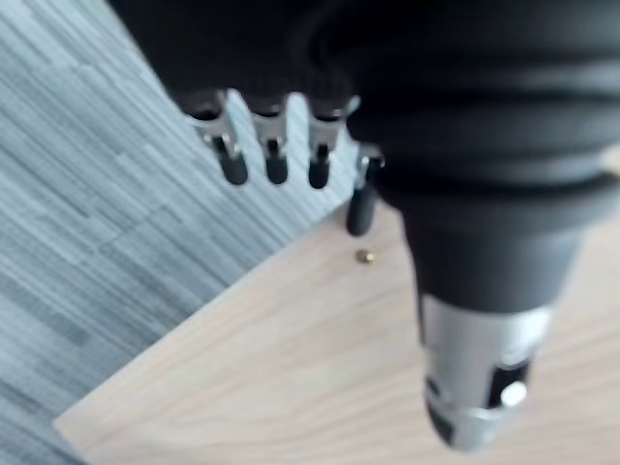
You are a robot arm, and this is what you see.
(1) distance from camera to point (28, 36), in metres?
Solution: Point (28, 36) sits about 0.778 m away.
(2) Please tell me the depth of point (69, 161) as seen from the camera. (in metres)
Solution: It's roughly 0.699 m from the lens.
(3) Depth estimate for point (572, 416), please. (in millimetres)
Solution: It's roughly 119 mm from the lens.
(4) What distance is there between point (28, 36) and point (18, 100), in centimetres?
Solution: Approximately 25.9 cm.
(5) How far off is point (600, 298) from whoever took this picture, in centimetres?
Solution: About 10.1 cm from the camera.
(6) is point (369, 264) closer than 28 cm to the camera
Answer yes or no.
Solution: Yes.
